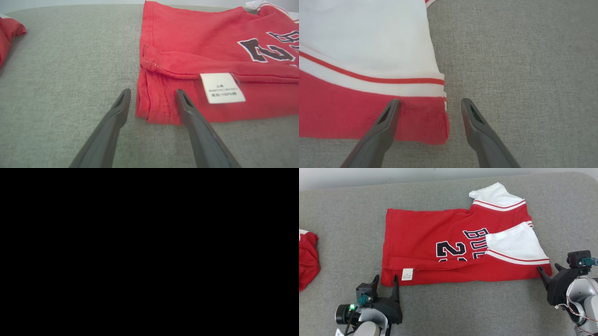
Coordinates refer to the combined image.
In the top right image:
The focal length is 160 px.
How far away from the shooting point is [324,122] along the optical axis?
116 mm

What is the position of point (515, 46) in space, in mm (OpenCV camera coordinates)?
(67, -38, 166)

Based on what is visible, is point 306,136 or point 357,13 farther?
point 357,13

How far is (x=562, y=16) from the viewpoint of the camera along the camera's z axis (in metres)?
0.194

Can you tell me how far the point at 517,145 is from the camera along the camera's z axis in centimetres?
13.2

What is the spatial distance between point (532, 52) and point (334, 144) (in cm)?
20.2

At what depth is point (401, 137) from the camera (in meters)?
0.121

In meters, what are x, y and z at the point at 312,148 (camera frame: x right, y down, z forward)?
(-0.110, 0.052, 0.110)

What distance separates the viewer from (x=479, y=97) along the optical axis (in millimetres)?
141

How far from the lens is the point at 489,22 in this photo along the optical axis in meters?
0.172

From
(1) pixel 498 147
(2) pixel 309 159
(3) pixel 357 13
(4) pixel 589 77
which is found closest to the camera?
(1) pixel 498 147

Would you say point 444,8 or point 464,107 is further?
point 444,8

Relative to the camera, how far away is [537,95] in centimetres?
15.0

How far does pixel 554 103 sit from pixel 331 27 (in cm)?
21.7

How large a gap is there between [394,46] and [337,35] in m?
0.053

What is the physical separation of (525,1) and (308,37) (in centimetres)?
22.9

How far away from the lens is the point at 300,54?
121 mm

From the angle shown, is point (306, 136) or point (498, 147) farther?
point (306, 136)

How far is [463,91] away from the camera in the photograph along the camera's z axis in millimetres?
140

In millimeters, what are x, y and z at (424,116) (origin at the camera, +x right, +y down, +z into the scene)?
(-20, 26, 121)

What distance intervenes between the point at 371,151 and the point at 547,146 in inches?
5.62

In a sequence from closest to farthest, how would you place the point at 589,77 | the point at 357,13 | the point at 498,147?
1. the point at 498,147
2. the point at 357,13
3. the point at 589,77
